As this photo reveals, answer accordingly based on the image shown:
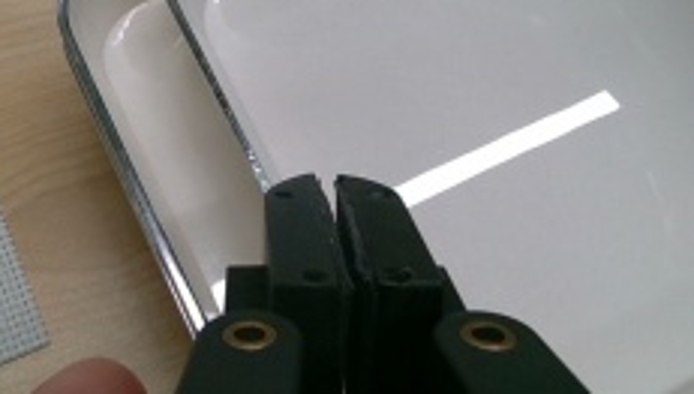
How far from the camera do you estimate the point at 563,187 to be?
0.17 meters

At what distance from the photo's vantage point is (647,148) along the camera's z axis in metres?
0.17

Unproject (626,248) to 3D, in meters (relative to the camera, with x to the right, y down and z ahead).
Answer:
(0.065, 0.012, 0.161)

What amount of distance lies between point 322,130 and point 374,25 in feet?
0.12

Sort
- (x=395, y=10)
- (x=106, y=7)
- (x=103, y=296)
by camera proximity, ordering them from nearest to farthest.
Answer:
(x=103, y=296)
(x=106, y=7)
(x=395, y=10)

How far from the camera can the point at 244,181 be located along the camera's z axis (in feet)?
0.48

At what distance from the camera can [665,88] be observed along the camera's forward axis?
7.29 inches

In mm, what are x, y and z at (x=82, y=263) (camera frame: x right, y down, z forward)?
(-56, 14, 133)

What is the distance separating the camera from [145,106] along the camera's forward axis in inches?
6.10

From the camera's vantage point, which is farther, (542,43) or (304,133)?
(542,43)

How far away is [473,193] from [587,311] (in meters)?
0.04

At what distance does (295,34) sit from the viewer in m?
0.17

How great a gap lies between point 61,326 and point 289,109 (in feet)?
0.24

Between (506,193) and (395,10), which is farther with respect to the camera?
(395,10)

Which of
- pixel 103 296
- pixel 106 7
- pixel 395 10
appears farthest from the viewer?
pixel 395 10

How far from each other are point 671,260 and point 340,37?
0.10m

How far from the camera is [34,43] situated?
0.16 metres

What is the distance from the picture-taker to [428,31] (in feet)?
0.59

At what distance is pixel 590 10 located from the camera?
0.634 feet

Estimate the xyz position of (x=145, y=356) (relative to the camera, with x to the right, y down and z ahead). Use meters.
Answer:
(-0.040, 0.032, 0.127)

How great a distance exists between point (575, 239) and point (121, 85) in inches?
4.53

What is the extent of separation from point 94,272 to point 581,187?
11.6 cm
